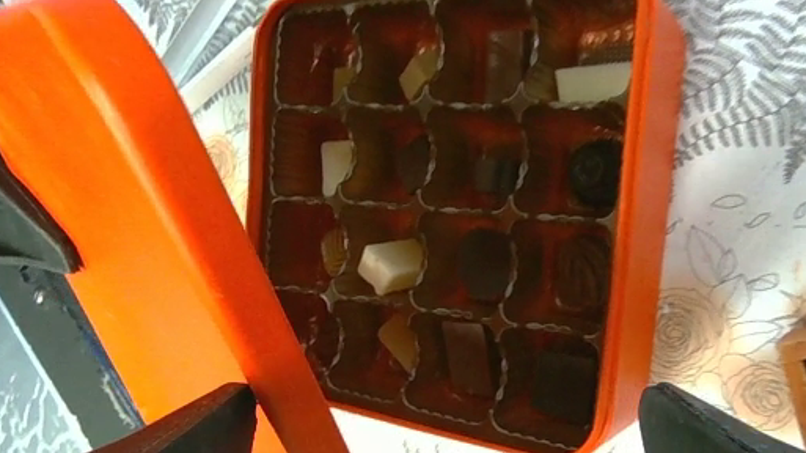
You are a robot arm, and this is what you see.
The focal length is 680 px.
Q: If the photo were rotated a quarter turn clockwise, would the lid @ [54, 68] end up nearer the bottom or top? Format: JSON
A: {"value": "top"}
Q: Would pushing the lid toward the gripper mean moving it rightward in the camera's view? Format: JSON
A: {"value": "yes"}
